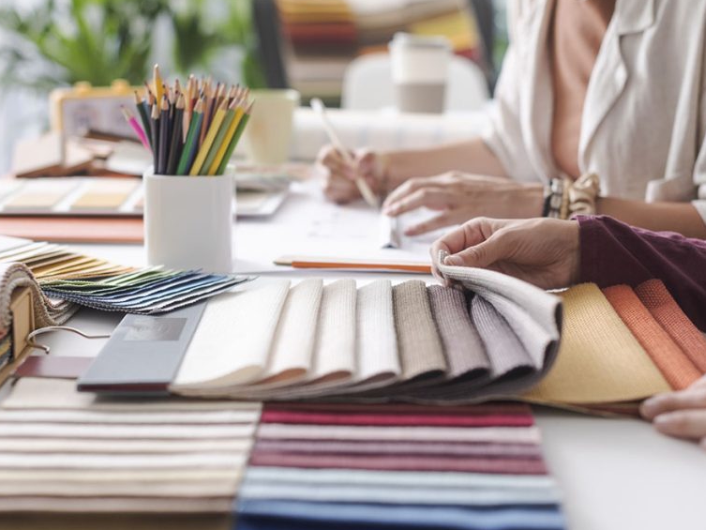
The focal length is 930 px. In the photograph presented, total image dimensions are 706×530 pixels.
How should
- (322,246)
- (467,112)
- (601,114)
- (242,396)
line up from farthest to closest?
(467,112)
(601,114)
(322,246)
(242,396)

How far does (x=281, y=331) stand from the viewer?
2.24 ft

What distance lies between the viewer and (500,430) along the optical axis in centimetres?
56

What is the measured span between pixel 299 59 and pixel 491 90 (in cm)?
71

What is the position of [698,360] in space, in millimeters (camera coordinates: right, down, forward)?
(245, 68, 667)

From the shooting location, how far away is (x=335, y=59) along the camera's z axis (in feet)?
10.6

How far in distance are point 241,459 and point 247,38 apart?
10.4 ft

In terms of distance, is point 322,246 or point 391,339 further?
point 322,246

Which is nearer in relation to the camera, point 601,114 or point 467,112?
point 601,114

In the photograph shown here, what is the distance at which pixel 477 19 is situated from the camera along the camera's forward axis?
3418 mm

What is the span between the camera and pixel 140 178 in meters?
1.44

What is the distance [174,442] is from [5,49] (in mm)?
2989

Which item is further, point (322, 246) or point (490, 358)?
point (322, 246)

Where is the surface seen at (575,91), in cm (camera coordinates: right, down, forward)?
(35, -27, 146)

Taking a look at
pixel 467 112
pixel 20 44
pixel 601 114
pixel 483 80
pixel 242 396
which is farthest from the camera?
pixel 20 44

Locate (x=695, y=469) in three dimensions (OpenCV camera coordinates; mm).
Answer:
(198, 118, 545)

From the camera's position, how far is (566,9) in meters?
1.48

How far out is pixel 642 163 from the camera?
1.30 m

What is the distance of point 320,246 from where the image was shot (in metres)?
1.06

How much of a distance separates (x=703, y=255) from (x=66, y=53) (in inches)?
109

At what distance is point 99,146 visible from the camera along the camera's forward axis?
156 cm

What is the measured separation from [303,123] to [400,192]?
0.65 metres

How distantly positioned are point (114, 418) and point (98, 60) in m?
2.80
